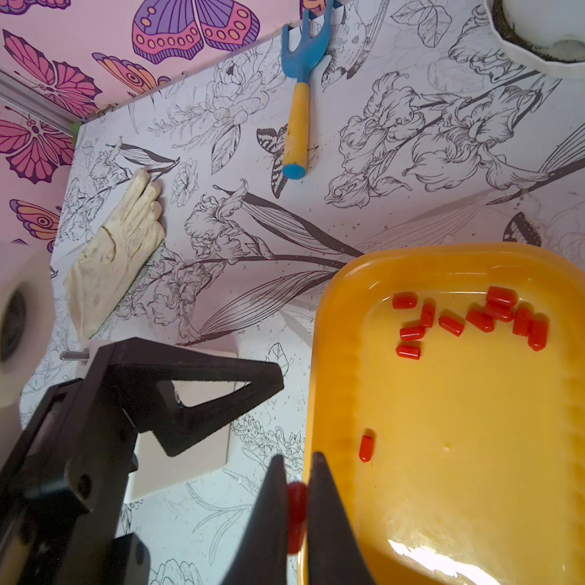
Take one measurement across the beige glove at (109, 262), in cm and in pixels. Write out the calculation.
Real span ≈ 24.6 cm
Opposite edges: (71, 319), (159, 191)
Span in the image = √((159 − 71)² + (319 − 191)²) = 155 px
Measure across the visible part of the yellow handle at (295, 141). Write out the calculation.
Real span ≈ 10.4 cm
Opposite edges: (294, 179), (298, 83)
Span in the image = √((298 − 294)² + (179 − 83)²) = 96 px
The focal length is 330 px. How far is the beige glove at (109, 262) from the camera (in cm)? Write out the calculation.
Depth = focal length × real span / span in the image = 330 × 24.6 / 155 = 52.4 cm
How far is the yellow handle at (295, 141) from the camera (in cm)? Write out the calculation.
Depth = focal length × real span / span in the image = 330 × 10.4 / 96 = 35.8 cm
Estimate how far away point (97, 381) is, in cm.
14.2
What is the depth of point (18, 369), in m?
0.083
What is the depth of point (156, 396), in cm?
16.2
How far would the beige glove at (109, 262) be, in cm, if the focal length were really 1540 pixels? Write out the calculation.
Depth = focal length × real span / span in the image = 1540 × 24.6 / 155 = 244.4 cm
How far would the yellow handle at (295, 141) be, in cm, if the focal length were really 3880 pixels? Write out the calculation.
Depth = focal length × real span / span in the image = 3880 × 10.4 / 96 = 420.3 cm
